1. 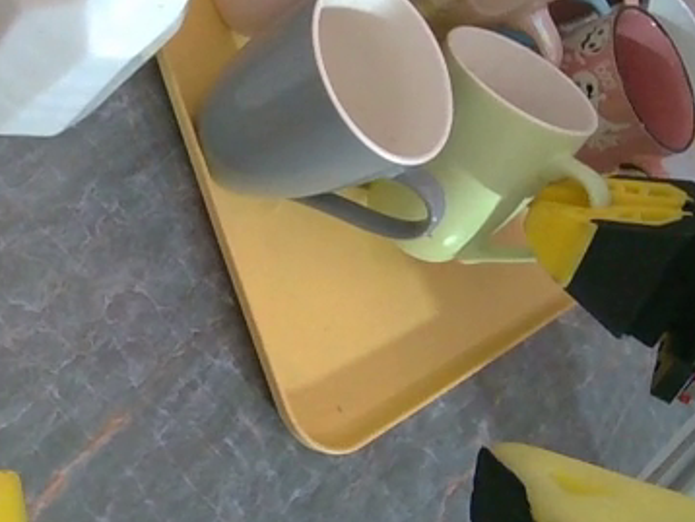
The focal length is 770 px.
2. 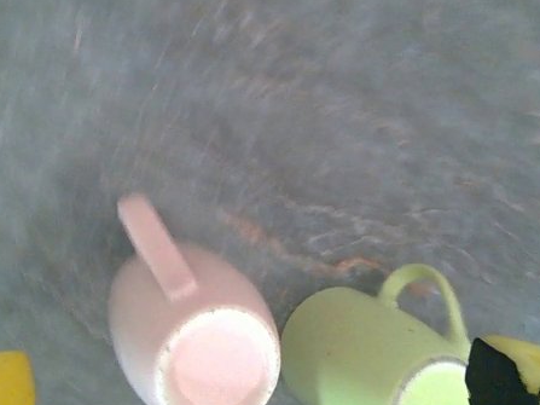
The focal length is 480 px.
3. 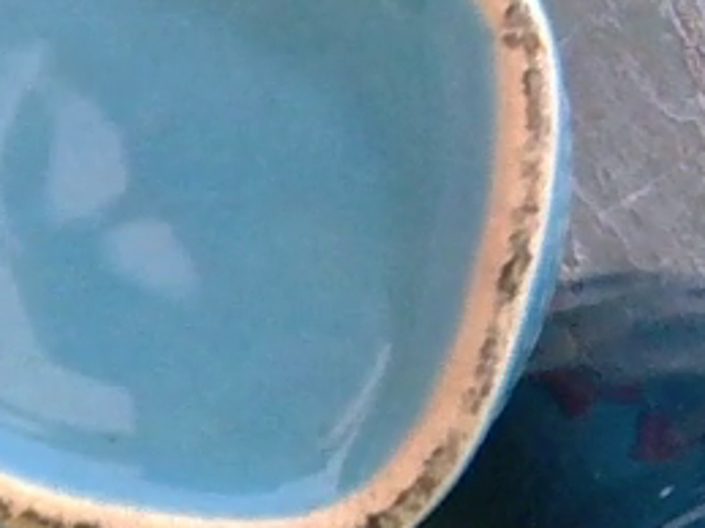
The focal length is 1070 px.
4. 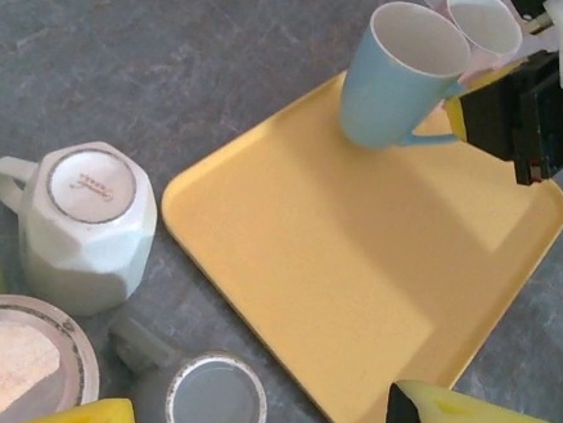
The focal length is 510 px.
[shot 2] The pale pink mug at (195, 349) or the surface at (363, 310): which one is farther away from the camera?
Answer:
the surface at (363, 310)
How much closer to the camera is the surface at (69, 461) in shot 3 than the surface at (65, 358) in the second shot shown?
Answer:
196 mm
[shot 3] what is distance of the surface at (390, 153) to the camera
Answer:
around 72 mm
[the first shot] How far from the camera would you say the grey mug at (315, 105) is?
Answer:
around 283 mm
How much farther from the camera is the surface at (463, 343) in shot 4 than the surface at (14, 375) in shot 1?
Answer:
162 mm
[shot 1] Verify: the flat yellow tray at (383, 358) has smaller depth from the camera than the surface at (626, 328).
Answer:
nope
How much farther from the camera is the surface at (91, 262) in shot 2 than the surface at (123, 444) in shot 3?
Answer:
199 mm
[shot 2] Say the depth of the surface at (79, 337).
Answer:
around 270 mm
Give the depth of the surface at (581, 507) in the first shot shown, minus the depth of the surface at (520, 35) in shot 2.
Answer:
-306 mm
